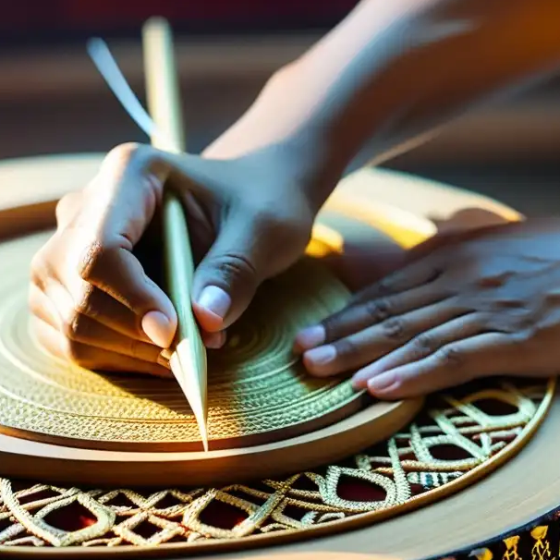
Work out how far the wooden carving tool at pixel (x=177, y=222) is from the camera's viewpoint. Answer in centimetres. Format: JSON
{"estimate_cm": 65.1}
